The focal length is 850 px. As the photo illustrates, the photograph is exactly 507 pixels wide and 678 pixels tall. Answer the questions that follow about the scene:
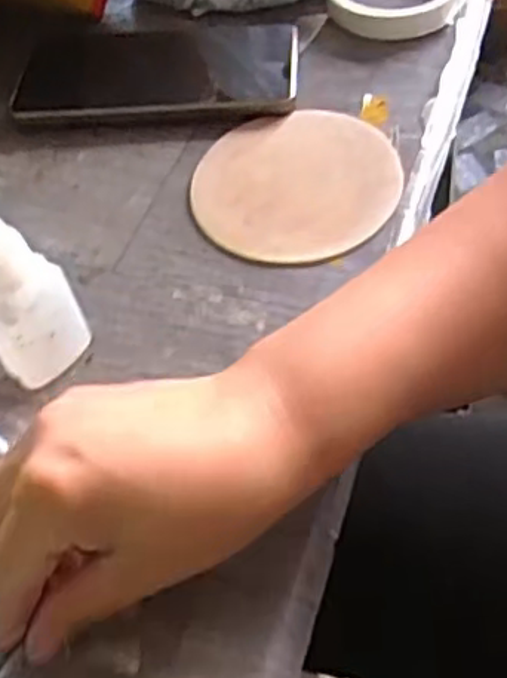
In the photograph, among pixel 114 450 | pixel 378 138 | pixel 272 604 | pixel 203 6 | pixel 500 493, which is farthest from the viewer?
pixel 500 493

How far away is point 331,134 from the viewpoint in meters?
0.453

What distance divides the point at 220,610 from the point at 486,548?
31.3 cm

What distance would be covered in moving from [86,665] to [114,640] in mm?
12

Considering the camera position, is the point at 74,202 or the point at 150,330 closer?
the point at 150,330

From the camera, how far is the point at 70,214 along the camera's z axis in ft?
1.455

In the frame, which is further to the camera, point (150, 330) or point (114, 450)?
point (150, 330)

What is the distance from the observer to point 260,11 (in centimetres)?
52.5

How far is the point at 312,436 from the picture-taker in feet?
0.933

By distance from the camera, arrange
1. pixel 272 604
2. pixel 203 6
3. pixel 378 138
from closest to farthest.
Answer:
pixel 272 604 < pixel 378 138 < pixel 203 6

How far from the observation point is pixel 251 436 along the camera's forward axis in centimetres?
28.2

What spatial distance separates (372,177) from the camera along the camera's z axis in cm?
43.0

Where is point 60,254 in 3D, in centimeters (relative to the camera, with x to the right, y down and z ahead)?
(-9.5, -4.3, 42.9)

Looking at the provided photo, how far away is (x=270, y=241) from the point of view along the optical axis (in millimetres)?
413

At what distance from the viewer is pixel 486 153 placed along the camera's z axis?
4.699ft

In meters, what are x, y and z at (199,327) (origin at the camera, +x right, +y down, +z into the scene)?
(-0.024, -0.006, 0.393)

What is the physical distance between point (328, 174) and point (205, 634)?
0.230 meters

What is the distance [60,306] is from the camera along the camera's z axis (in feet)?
1.192

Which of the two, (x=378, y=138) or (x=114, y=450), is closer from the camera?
(x=114, y=450)

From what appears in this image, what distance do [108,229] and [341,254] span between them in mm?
120

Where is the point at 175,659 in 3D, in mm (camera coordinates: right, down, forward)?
(-26, 108, 312)

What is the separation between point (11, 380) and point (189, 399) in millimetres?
118

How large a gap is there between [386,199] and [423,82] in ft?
0.296
